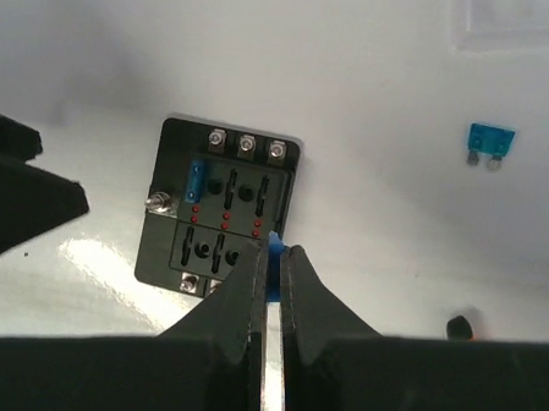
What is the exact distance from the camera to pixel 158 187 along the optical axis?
24.5 centimetres

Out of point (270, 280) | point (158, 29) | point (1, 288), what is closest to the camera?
point (270, 280)

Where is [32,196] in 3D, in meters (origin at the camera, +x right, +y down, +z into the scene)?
(-0.083, -0.003, 0.165)

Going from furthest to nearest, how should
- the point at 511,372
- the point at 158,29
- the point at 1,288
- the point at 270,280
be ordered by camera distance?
the point at 1,288
the point at 158,29
the point at 270,280
the point at 511,372

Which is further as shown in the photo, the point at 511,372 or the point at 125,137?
the point at 125,137

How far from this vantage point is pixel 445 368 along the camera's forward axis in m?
0.032

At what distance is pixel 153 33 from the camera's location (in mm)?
244

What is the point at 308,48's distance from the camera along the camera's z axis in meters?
0.231

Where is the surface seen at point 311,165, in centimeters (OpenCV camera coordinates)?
(1.8, -1.9, 23.4)

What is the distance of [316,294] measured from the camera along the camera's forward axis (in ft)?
0.326

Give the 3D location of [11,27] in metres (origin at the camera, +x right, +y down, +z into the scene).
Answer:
(-0.142, -0.096, 0.258)

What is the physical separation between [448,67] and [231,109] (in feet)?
0.344

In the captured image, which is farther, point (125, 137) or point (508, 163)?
point (125, 137)

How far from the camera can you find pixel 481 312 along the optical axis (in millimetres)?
223

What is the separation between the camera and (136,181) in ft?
0.819

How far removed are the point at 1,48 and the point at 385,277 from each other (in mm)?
236

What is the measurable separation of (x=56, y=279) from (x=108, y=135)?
0.083 meters

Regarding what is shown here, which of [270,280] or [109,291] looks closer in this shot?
[270,280]

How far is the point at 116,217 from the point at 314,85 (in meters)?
0.122

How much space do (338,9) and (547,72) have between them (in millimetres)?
100

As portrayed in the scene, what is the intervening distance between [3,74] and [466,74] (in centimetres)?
24.1

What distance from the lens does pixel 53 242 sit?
0.260 metres

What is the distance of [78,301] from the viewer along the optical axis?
0.851ft
